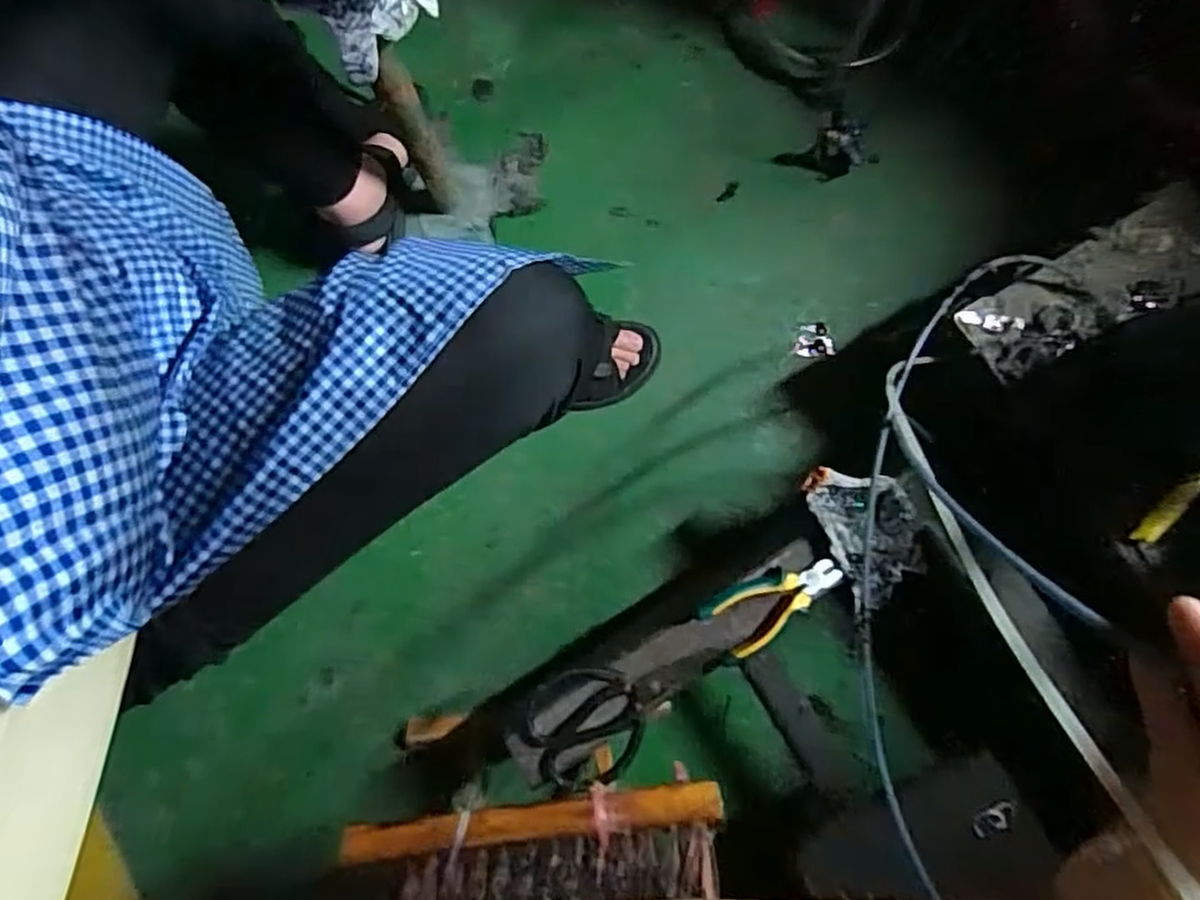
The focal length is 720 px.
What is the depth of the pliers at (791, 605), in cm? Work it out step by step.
Opposite edges: (729, 654), (838, 566)
True span parallel to the image plane ~ 13.9 cm
Span in pixels = sqrt((838 - 729)**2 + (654 - 566)**2) = 140 px
Distance = focal length * true span / span in pixels = 720 * 13.9 / 140 = 71.5 cm
